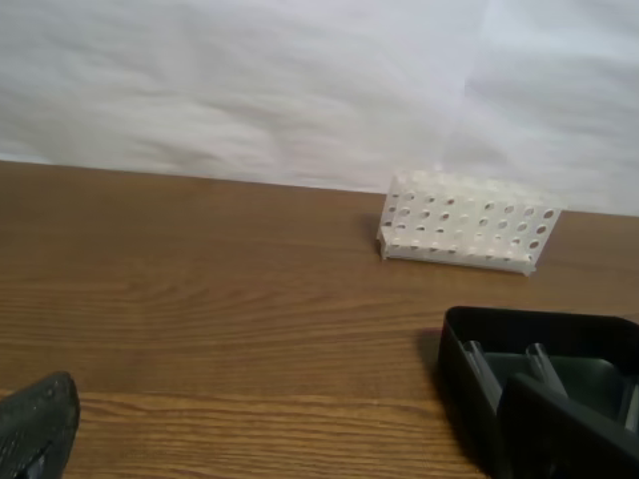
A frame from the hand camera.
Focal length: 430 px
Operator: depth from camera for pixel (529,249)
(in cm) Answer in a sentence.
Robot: It's 51.5 cm away.
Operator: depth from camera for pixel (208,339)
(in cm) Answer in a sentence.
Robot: It's 34.3 cm away.
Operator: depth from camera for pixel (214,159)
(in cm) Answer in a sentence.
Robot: It's 61.3 cm away.
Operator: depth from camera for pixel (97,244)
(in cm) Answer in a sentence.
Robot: It's 43.2 cm away.
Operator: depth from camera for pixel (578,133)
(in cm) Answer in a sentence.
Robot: It's 66.0 cm away.
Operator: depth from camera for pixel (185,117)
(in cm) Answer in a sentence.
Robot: It's 57.8 cm away.
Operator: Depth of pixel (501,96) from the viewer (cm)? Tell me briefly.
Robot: Somewhere near 61.5 cm.
